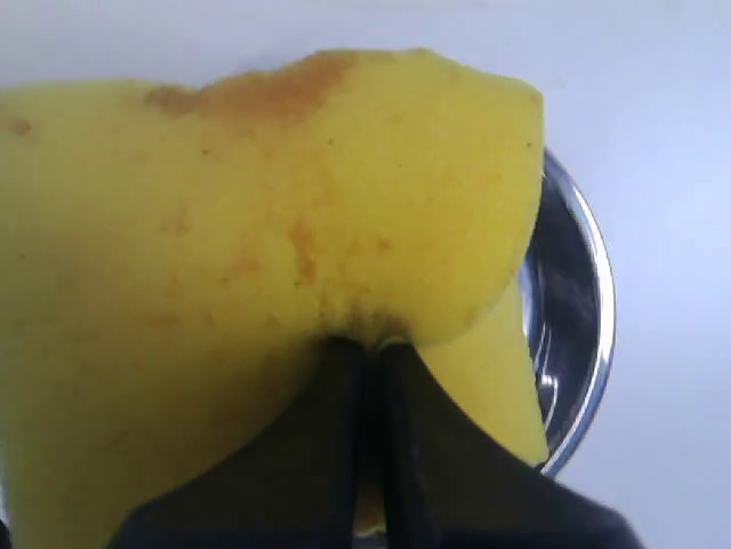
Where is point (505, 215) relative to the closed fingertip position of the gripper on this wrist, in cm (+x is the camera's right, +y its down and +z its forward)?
(3.1, -4.2, 0.8)

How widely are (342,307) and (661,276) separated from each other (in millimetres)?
229

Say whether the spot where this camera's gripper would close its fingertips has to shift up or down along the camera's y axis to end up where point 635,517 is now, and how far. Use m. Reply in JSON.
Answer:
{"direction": "down", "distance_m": 0.106}

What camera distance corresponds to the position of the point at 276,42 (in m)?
0.279

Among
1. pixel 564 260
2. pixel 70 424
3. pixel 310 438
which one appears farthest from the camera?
pixel 564 260

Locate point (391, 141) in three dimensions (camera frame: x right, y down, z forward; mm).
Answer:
(6, -24, 120)

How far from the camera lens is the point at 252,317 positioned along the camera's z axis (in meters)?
0.113

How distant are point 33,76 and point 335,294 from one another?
0.830 ft

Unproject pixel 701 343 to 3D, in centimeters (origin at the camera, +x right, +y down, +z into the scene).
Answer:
(17.2, 4.7, 28.9)

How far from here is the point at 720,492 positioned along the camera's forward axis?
0.974ft

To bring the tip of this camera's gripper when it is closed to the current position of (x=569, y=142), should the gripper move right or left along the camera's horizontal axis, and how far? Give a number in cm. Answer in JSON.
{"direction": "right", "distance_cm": 9.9}

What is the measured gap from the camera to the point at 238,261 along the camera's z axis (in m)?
0.113

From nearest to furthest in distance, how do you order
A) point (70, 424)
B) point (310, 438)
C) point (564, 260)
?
point (310, 438) < point (70, 424) < point (564, 260)

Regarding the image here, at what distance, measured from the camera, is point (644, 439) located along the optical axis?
0.971ft

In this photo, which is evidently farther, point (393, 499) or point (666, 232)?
point (666, 232)

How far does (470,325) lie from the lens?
127mm

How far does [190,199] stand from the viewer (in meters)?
0.112

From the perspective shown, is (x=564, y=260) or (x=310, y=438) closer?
(x=310, y=438)

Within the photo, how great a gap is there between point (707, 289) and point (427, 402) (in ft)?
0.840

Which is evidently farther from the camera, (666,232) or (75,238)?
(666,232)

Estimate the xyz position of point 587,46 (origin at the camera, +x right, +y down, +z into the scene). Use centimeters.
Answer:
(10.8, -9.9, 27.4)

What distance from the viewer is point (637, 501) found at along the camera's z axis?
299mm

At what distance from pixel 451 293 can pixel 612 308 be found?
0.162 meters

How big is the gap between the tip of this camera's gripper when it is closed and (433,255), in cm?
3.5

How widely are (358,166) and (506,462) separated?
6.8 cm

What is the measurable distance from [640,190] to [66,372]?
26.5 centimetres

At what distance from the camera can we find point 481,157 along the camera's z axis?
0.126m
